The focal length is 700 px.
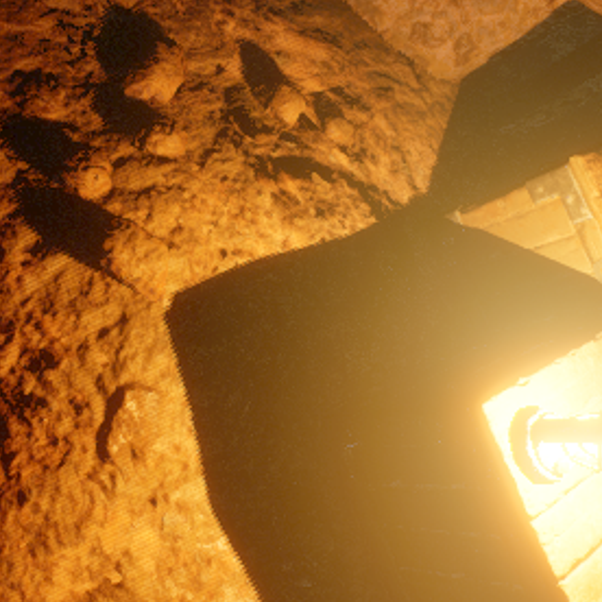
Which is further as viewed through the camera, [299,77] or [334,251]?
[299,77]

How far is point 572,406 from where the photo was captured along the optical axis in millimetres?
2538

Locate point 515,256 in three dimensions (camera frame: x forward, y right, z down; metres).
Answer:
(3.32, 0.92, -0.22)

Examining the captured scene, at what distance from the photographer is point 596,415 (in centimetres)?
227

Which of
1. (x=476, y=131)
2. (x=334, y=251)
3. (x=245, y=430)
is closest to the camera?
(x=245, y=430)

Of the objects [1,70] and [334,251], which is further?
[334,251]

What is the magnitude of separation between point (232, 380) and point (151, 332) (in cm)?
39

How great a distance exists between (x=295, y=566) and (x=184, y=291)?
42.8 inches

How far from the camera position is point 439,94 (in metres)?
3.99

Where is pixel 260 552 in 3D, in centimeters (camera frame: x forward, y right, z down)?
(271, -18, 93)

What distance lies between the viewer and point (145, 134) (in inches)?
109

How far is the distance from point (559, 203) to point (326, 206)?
3.10 feet

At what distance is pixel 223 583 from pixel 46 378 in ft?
3.19

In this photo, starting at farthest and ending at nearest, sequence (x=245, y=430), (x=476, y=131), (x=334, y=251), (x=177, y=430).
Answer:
(x=476, y=131) → (x=334, y=251) → (x=245, y=430) → (x=177, y=430)

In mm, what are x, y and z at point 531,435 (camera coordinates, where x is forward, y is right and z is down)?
(2266, 649, 382)

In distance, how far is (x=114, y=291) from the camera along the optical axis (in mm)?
2534

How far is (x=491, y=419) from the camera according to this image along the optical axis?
2311 mm

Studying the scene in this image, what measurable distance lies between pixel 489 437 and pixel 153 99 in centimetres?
190

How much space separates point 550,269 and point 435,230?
1.85 feet

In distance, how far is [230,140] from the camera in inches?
119

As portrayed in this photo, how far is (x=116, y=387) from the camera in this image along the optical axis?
2505 millimetres

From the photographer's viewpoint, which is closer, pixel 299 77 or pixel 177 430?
pixel 177 430

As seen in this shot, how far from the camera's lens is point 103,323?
2.50 meters
